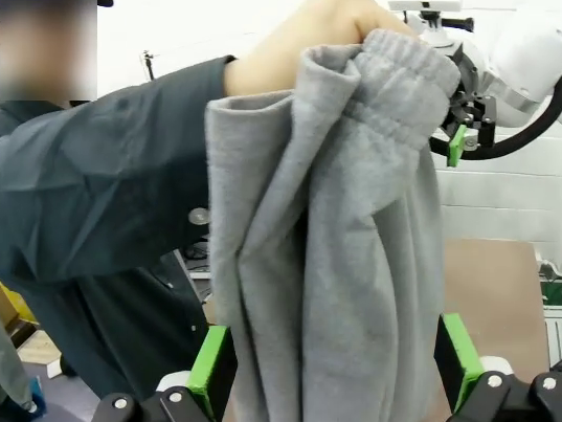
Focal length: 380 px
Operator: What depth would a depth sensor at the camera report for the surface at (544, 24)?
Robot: roughly 32.9 cm
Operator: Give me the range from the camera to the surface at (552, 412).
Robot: roughly 6.6 cm
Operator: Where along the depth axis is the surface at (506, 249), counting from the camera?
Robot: roughly 77.0 cm
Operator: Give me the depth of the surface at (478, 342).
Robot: roughly 57.3 cm
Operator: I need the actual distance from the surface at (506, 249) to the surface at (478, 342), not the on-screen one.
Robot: roughly 30.0 cm
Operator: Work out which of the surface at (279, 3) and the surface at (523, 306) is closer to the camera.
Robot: the surface at (523, 306)
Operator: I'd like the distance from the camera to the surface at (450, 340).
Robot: roughly 10.7 cm
